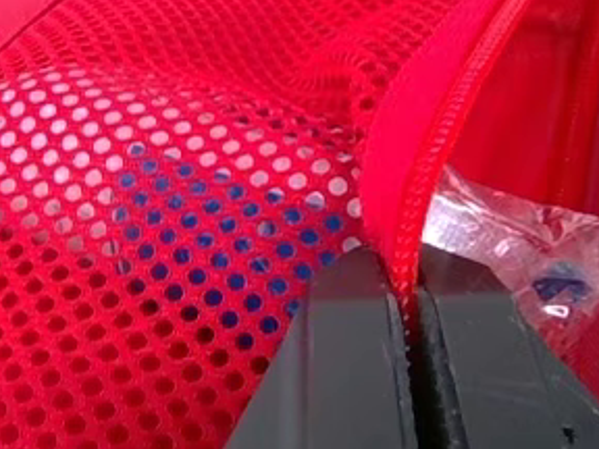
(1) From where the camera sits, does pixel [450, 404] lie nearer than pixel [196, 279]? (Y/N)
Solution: Y
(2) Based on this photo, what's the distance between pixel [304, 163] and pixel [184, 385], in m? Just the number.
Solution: 0.036
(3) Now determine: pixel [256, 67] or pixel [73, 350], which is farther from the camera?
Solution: pixel [256, 67]
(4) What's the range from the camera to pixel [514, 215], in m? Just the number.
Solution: 0.123
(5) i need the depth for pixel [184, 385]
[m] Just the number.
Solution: 0.105
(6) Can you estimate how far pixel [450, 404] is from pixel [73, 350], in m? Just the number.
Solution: 0.065
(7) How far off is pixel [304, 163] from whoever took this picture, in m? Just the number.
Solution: 0.119
